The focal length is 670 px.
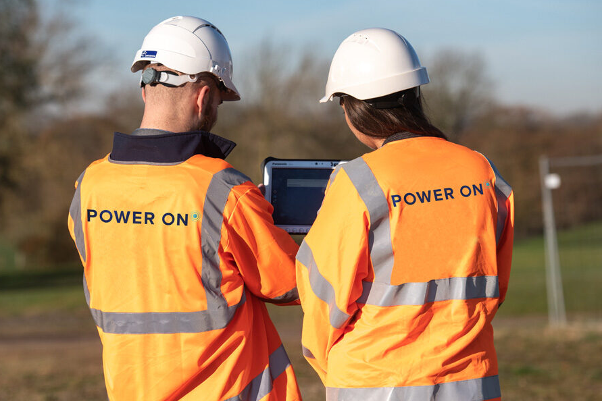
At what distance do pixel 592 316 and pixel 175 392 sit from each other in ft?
40.7

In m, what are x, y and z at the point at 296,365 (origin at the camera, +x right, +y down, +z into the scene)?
(-0.07, 2.29, 9.39)

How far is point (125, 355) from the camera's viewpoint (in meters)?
2.58

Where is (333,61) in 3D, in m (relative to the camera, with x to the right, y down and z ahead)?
(0.13, -0.56, 2.68)

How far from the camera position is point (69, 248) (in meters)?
28.2

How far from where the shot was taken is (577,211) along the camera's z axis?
14.8 meters

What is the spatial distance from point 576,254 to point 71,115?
21093 mm

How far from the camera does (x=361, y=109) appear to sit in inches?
100

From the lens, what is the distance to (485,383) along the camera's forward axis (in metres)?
2.42

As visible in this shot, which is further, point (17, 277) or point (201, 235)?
point (17, 277)

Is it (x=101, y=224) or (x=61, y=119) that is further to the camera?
(x=61, y=119)

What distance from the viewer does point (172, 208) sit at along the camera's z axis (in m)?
2.51

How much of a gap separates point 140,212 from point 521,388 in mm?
6198

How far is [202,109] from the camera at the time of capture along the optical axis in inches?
107

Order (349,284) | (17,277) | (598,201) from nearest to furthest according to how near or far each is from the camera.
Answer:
(349,284) < (598,201) < (17,277)

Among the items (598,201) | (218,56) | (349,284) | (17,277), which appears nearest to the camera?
(349,284)

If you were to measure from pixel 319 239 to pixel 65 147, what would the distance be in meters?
28.1

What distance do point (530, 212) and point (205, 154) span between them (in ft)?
72.9

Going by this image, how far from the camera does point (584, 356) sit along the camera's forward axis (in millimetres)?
9156

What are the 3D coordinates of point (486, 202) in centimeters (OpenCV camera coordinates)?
(66, 1, 241)

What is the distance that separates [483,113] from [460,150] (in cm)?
3311

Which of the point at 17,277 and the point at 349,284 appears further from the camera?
the point at 17,277

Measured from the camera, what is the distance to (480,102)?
1353 inches
